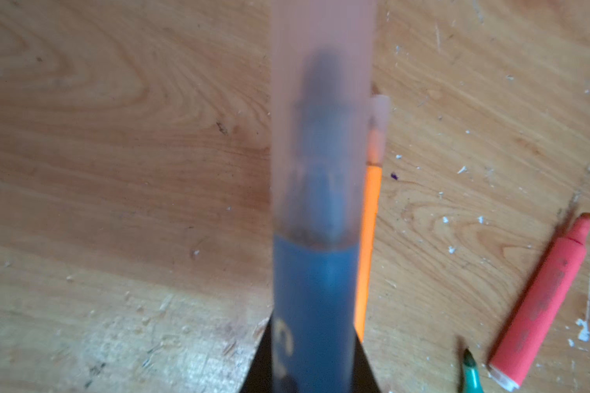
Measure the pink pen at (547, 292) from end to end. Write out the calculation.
True size ≈ 12.3 cm
Opposite edges: (499, 384), (589, 213)
Size in the image = √((589 − 499)² + (384 − 213)²) = 193 px
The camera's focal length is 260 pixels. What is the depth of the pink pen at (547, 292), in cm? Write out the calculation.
Distance = focal length × true size / size in the image = 260 × 12.3 / 193 = 16.6 cm
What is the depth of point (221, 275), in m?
0.130
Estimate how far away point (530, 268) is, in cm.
17.8
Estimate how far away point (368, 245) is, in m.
0.135
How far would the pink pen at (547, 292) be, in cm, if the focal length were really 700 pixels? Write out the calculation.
Distance = focal length × true size / size in the image = 700 × 12.3 / 193 = 44.6 cm
